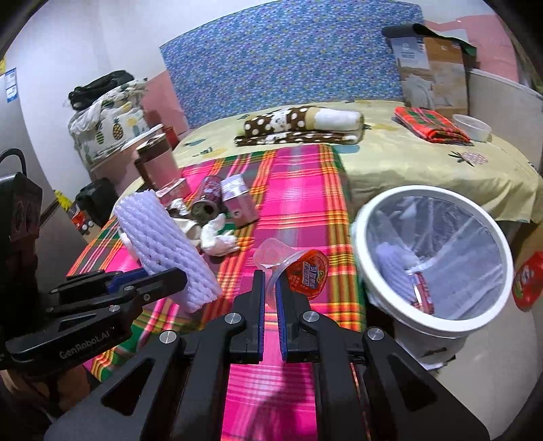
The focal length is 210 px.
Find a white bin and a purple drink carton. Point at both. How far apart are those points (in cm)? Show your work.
White bin: pixel (442, 234), depth ≈ 26.9 cm
Purple drink carton: pixel (236, 198), depth ≈ 27.3 cm
Difference in the image plane ≈ 35.0 cm
Depth difference = 27.3 − 26.9 = 0.4 cm
Total distance = √(difference in the image plane² + depth difference²) = √(35.0² + 0.4²) = 35.0 cm
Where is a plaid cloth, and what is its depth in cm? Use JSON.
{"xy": [297, 186], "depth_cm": 35.0}
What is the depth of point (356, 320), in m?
0.161
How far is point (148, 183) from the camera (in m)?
0.436
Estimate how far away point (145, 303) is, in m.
0.110
